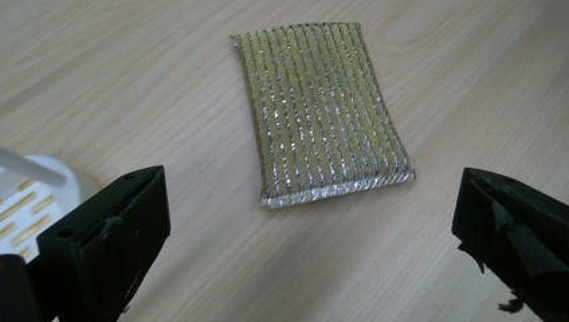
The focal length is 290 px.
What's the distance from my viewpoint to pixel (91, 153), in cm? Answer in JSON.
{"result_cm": 18.4}
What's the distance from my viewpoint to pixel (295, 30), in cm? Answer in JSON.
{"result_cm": 20.9}
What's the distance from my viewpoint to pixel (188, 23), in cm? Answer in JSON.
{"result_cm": 22.0}
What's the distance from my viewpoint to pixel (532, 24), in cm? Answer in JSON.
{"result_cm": 22.6}
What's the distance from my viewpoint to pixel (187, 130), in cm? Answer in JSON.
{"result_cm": 19.0}
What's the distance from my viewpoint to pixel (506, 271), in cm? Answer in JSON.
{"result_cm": 7.1}
